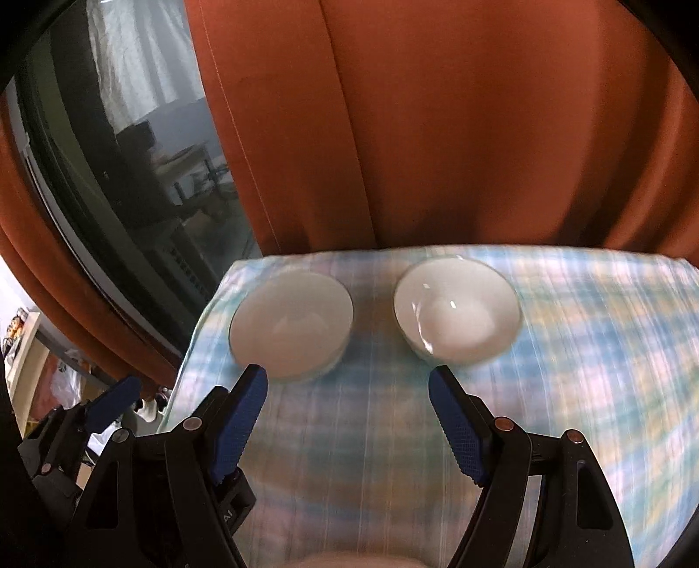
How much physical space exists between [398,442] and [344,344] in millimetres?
107

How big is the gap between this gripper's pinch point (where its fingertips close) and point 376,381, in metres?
0.148

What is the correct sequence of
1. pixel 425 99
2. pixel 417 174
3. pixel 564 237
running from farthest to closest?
pixel 564 237, pixel 417 174, pixel 425 99

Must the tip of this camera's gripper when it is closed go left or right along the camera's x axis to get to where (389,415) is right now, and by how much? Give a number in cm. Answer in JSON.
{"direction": "right", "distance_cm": 3.9}

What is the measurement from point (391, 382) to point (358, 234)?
20.8cm

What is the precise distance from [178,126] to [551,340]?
1177 mm

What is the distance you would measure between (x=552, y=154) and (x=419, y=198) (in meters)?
0.202

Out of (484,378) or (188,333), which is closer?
(484,378)

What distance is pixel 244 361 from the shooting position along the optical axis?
232 mm

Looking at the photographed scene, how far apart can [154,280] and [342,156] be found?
3.524 feet

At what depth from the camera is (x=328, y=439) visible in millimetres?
233

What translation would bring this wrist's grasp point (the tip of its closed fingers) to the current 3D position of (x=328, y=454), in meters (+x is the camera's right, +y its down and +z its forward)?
(-0.019, 0.109, 0.094)

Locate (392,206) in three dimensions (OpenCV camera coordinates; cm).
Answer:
(5.9, -12.0, 33.1)

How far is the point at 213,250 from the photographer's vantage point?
1.647m

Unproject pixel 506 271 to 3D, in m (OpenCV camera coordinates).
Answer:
(0.220, -0.038, 0.327)

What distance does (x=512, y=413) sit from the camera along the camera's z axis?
0.216 meters

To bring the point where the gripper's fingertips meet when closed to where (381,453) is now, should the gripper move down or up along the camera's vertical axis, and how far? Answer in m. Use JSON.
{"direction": "down", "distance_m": 0.105}

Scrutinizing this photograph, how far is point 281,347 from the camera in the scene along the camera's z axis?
0.899ft

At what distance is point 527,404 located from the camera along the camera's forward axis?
217 mm

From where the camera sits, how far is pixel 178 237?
1183mm

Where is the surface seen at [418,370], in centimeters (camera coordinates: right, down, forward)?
(7.4, 7.3, 26.7)

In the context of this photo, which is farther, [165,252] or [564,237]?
[165,252]

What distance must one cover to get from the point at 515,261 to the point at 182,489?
1.369 feet

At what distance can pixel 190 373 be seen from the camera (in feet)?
0.982

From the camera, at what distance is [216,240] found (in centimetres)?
172.4

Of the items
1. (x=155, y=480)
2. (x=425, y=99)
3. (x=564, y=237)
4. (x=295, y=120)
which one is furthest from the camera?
(x=564, y=237)

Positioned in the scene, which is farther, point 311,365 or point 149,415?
point 149,415
